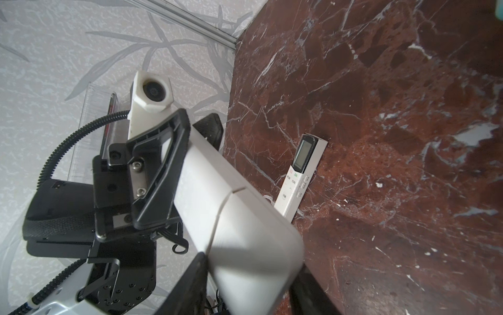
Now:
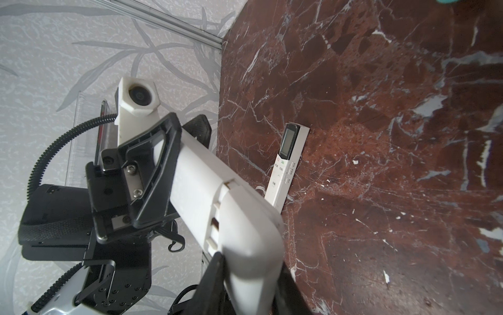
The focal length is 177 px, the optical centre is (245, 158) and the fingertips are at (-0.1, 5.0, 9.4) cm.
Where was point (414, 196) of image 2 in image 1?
[449, 232]
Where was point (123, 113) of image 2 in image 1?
[135, 108]
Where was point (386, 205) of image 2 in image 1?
[413, 237]
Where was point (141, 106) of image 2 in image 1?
[154, 102]
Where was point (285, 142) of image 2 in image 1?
[300, 154]
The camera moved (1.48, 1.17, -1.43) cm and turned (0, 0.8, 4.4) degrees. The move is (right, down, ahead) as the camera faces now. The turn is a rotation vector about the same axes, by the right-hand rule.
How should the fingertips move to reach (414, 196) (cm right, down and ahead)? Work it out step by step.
Match in image 1: (449, 232)
Lens distortion: small
Without the rotation = (449, 232) rotated by (0, -0.8, -4.4) degrees = (448, 215)
Parallax in x = 448 - 414 = 34 px
Pixels from centre = 448 - 245 = 203 px
Depth = (focal length * move right - pixels from centre * move ahead) / parallax = (177 * 1.48 - 203 * (-1.43)) / 34 = (261.96 - (-290.29)) / 34 = 552.25 / 34 = 16.2 cm
Right of the camera: about 15.5 cm
Down from the camera: about 3.2 cm
Offset = (right, down, depth) - fingertips = (15.5, 3.2, 16.2) - (-0.1, 5.0, 9.4) = (15.6, -1.8, 6.8) cm
Would the fingertips close on that exact spot? no
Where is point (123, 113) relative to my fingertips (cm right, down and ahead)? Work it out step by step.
Match in image 1: (135, 108)
Lens distortion: small
Without the rotation = (135, 108) rotated by (0, -0.8, -4.4) degrees = (128, 116)
Parallax in x = 128 - 123 = 5 px, too small to triangulate
Depth: about 17.9 cm
Right of the camera: about -12.3 cm
Down from the camera: about -4.3 cm
Offset = (right, down, depth) - fingertips = (-12.3, -4.3, 17.9) - (-0.1, 5.0, 9.4) = (-12.2, -9.3, 8.5) cm
Would the fingertips close on that exact spot? no
